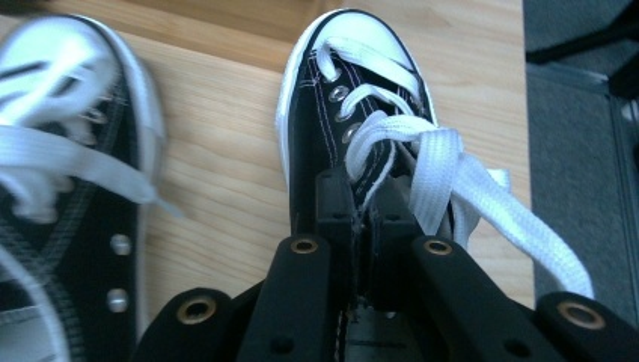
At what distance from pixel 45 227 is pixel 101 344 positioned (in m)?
0.042

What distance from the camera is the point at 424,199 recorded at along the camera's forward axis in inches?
3.85

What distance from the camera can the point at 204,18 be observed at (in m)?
0.245

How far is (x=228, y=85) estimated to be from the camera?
0.223 metres

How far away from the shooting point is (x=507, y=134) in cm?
22.0

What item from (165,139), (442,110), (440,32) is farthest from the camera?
(440,32)

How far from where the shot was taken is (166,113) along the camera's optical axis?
20.9cm

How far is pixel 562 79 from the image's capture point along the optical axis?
1.094 meters

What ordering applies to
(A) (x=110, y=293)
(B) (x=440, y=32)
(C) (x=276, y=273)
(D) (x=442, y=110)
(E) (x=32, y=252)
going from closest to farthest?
(C) (x=276, y=273), (E) (x=32, y=252), (A) (x=110, y=293), (D) (x=442, y=110), (B) (x=440, y=32)

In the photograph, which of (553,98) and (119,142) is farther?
(553,98)

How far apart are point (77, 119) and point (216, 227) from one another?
7.9 centimetres

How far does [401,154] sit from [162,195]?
0.136 m

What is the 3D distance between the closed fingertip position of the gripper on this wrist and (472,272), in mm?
54

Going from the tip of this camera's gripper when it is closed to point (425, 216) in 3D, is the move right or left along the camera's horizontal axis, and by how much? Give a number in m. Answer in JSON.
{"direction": "right", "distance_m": 0.024}

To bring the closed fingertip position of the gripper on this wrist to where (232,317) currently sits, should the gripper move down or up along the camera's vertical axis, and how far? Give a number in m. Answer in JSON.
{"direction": "down", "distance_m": 0.018}

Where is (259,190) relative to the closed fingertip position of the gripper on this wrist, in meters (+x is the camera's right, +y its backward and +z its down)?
(-0.043, -0.076, -0.001)

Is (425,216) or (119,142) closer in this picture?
(425,216)

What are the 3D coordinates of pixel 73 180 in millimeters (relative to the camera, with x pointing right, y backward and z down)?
(-88, -117, 0)

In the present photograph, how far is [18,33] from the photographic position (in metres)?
0.174

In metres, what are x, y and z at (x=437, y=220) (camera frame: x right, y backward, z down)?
(0.036, -0.099, 0.012)

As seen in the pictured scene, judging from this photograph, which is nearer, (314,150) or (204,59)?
(314,150)

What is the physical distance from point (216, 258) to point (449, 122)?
0.171 meters

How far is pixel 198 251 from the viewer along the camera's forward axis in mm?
170

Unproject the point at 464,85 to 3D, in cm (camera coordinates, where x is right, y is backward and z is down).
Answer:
(10.7, -23.9, -7.0)

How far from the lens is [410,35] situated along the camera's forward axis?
0.261 m

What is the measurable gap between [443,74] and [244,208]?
0.174m

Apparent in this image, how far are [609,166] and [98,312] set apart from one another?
4.063 feet
